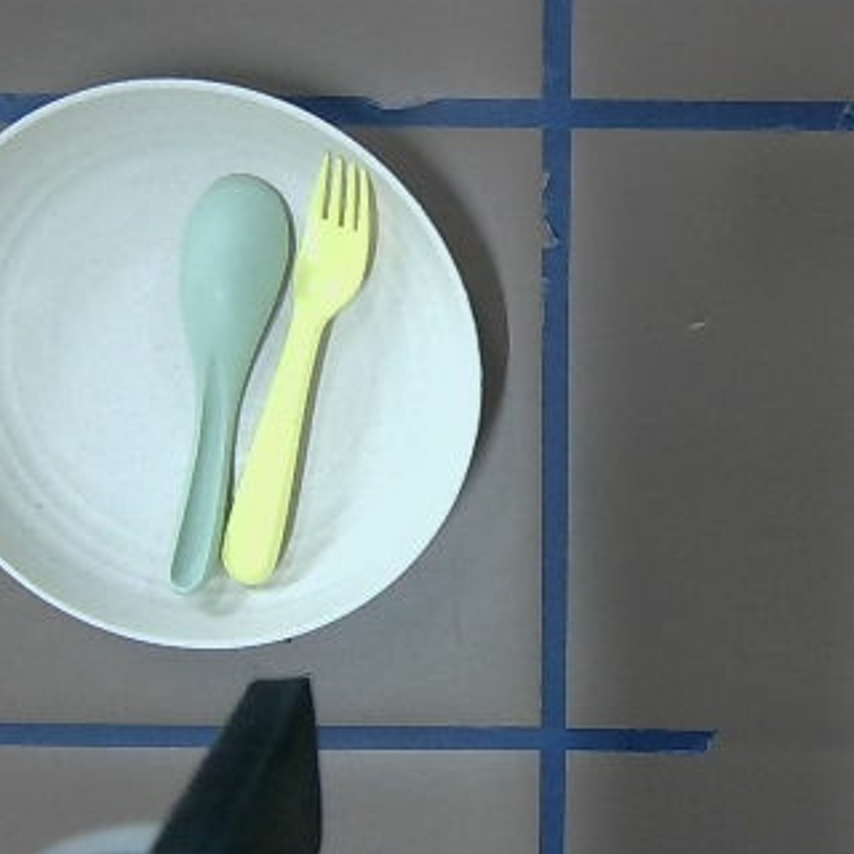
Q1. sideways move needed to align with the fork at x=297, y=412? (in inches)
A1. Estimate: 4.9 in left.

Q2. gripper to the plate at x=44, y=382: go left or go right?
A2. Confirmed: left.

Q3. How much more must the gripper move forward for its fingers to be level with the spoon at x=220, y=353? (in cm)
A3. Roughly 27.9 cm.

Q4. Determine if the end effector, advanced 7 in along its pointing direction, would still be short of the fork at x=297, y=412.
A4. yes

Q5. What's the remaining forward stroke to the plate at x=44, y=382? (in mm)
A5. The plate at x=44, y=382 is 287 mm ahead.

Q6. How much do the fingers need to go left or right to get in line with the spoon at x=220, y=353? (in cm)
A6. From here, 15.0 cm left.

